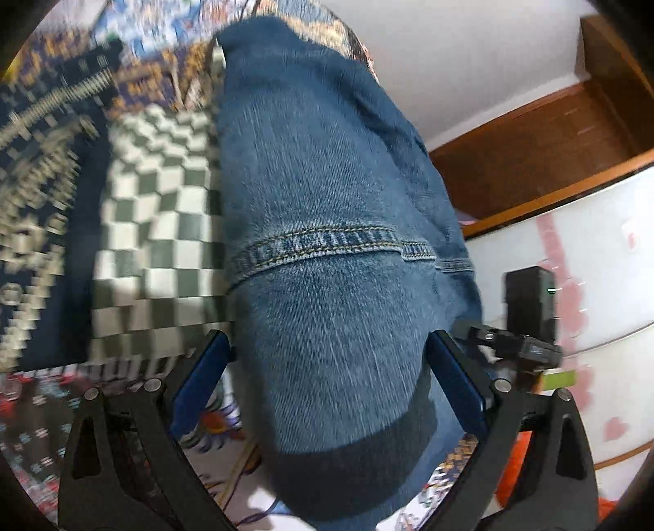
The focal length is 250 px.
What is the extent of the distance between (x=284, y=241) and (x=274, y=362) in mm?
44

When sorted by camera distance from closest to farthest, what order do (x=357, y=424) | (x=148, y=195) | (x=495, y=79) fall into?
1. (x=357, y=424)
2. (x=148, y=195)
3. (x=495, y=79)

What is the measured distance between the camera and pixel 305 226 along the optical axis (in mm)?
92

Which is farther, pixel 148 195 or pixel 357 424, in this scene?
pixel 148 195

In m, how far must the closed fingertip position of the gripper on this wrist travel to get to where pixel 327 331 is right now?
0.05

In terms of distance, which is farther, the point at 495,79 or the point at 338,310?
the point at 495,79

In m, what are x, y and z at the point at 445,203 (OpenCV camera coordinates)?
(0.102, -0.052, 0.197)

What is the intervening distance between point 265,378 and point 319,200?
0.07 m

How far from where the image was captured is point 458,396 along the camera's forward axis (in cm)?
7.3

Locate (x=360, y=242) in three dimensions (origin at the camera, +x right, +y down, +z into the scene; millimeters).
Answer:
(13, -8, 94)

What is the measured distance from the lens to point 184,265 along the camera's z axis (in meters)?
0.10

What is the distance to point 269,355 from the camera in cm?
8.4

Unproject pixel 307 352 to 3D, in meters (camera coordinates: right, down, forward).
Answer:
(-0.007, 0.030, 0.081)

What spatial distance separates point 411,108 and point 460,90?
421 millimetres

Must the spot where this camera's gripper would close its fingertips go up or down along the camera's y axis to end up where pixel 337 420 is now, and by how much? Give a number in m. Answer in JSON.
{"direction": "down", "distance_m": 0.021}

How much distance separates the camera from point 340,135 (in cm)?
11.3

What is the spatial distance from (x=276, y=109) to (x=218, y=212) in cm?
6.0

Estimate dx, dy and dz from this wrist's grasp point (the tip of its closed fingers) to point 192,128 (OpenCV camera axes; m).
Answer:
(-0.089, -0.124, 0.000)

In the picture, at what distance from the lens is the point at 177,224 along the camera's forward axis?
10.4 cm

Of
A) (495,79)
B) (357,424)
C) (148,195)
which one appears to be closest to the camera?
(357,424)

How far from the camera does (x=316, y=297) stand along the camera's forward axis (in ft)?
0.28

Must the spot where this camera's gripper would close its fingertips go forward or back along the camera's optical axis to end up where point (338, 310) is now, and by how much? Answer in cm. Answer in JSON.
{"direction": "back", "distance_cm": 4.5}

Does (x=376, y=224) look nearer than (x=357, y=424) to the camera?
No

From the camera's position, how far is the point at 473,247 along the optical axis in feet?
3.86

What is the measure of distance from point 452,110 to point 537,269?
1.98 meters

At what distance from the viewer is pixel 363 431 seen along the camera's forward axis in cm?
7.7

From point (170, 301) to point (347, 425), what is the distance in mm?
91
